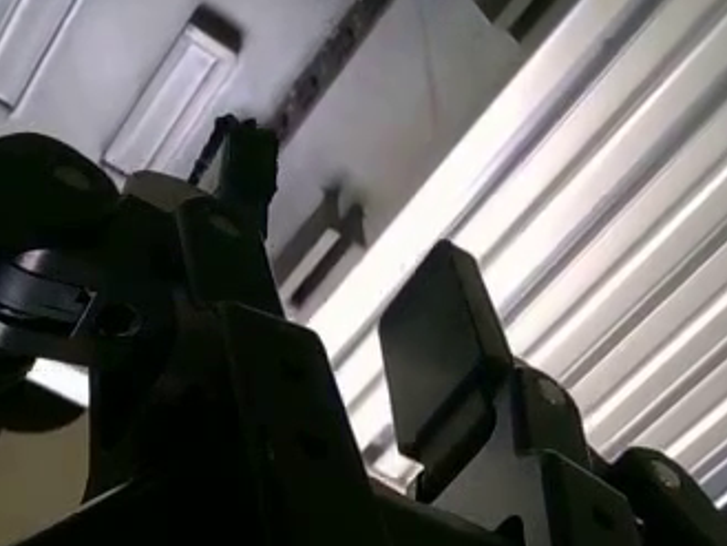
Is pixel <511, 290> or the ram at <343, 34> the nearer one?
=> ram at <343, 34>
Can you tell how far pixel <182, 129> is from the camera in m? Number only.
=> 0.261
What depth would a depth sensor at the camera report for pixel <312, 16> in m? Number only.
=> 0.253
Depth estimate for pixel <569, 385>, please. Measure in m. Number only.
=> 0.341
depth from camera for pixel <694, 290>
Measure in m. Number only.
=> 0.322
